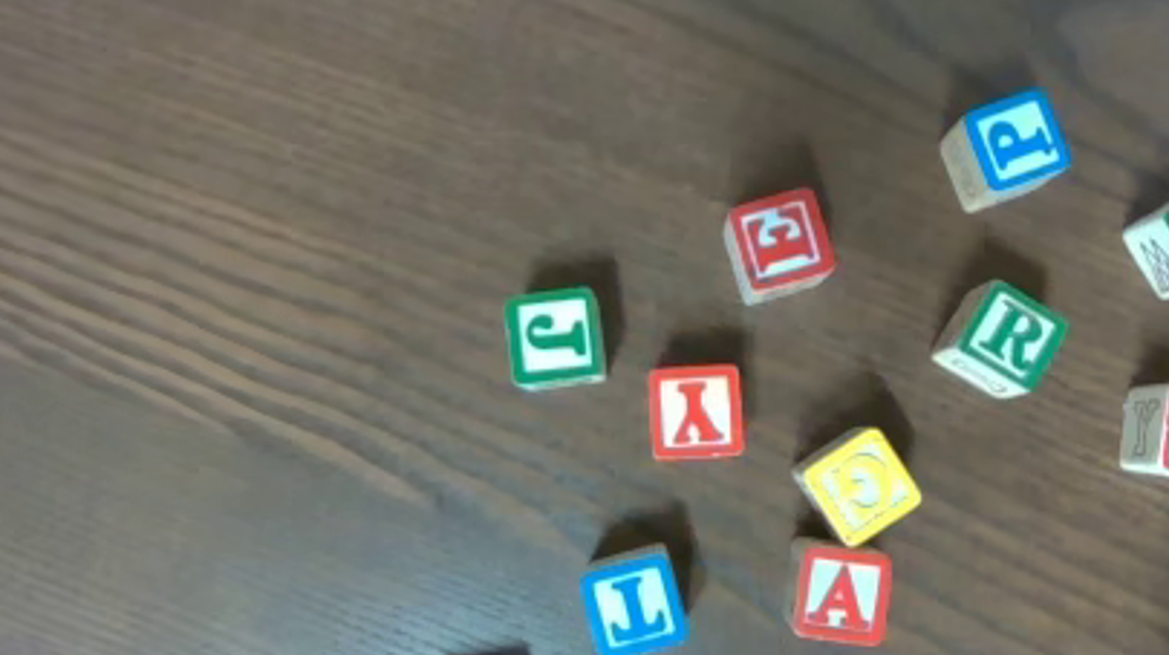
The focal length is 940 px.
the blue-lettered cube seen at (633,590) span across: 3.1 cm
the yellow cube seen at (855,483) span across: 3.2 cm
